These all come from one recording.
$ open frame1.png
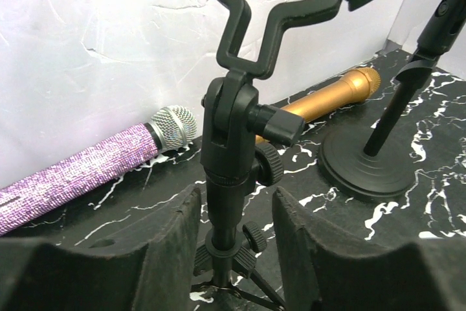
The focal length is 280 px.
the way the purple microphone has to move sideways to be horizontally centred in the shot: right.
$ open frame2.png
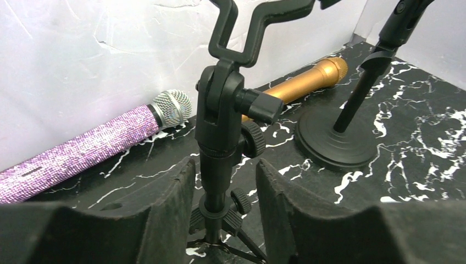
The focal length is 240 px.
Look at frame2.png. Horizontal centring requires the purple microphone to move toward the right.
